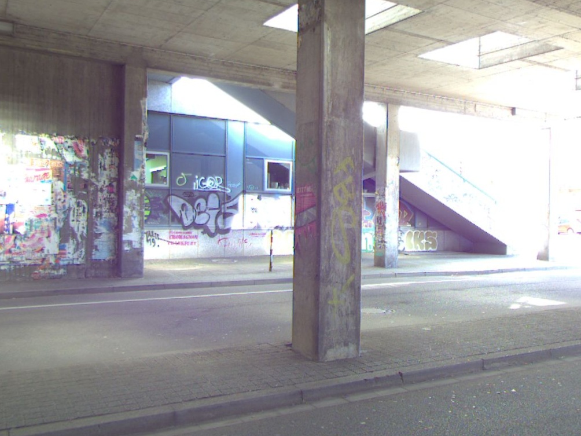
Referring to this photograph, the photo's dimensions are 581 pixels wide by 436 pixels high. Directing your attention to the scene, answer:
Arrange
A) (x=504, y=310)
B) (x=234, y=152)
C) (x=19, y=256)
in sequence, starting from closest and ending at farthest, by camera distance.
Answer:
(x=504, y=310), (x=19, y=256), (x=234, y=152)

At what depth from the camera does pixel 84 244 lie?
1226cm

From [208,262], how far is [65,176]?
4.39 m

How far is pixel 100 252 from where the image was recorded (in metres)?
12.4

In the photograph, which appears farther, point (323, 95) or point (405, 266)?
point (405, 266)

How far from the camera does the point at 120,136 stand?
1238 cm

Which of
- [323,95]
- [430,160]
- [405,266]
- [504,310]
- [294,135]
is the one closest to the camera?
[323,95]

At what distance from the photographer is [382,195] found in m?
15.8

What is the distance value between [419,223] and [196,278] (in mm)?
11390

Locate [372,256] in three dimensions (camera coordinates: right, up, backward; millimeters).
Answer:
(2354, -1066, -16162)

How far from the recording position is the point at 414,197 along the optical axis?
2020 centimetres

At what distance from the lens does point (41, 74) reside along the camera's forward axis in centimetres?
1177

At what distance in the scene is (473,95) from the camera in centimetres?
1714

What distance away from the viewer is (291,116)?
5524mm

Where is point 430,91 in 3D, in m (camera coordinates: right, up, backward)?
(4.13, 3.57, -16.54)

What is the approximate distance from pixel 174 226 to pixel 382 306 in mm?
9363

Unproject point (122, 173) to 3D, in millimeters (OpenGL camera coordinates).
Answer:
(-3568, 919, -12368)

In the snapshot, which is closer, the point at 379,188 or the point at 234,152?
the point at 379,188

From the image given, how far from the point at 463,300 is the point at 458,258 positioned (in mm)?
8549

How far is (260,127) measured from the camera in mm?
17957

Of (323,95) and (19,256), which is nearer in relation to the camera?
(323,95)

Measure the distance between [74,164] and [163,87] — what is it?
200 inches

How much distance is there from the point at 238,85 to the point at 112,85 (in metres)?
3.70
